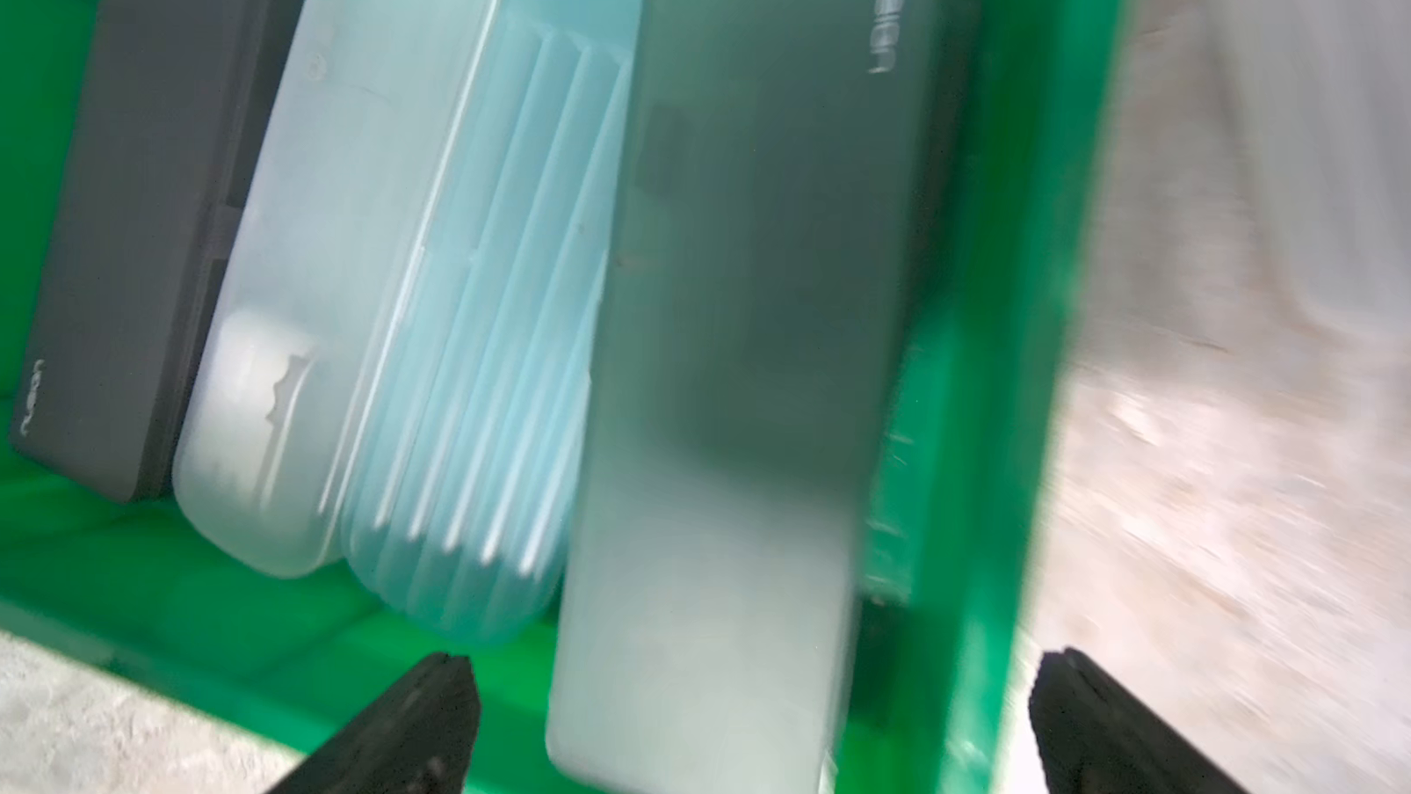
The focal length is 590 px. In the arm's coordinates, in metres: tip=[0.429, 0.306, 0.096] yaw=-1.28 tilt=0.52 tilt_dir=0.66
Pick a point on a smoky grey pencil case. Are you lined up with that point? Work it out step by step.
Smoky grey pencil case: pixel (752, 330)
Spot straight below the gripper: (772, 594)
Offset right in the picture ≈ -0.005 m
Offset up in the picture ≈ 0.056 m
Picture right, in the arm's axes = (cos(yaw), sin(yaw)) = (cos(-1.28), sin(-1.28)) = (0.287, -0.958)
Picture up, in the arm's axes = (-sin(yaw), cos(yaw)) = (0.958, 0.287)
Move = offset right × picture right + offset up × picture up = -0.005 × (0.287, -0.958) + 0.056 × (0.958, 0.287) = (0.052, 0.021) m
New position = tip + move = (0.429, 0.306) + (0.052, 0.021) = (0.481, 0.327) m
Length of the move = √(0.052² + 0.021²) = 0.056 m
Lined up (within 0.02 m)? 0.056 ≥ 0.02, so no
